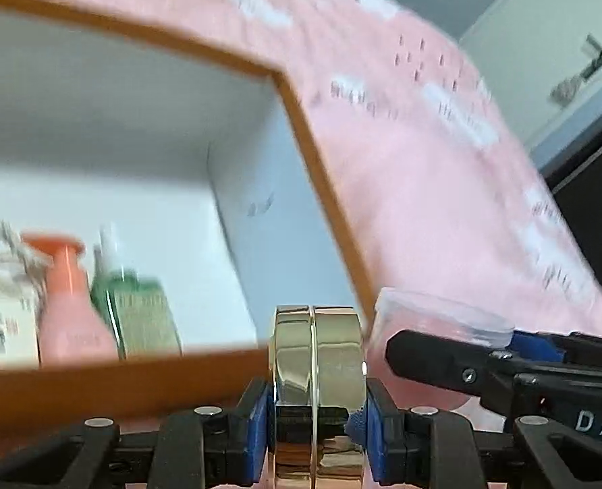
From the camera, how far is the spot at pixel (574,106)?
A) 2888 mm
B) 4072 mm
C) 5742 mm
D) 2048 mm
D) 2048 mm
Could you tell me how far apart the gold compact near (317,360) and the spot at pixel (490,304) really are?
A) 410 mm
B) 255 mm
B) 255 mm
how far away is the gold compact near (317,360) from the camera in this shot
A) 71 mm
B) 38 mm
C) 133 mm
C) 133 mm
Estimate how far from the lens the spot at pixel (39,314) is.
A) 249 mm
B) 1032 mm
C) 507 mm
A) 249 mm
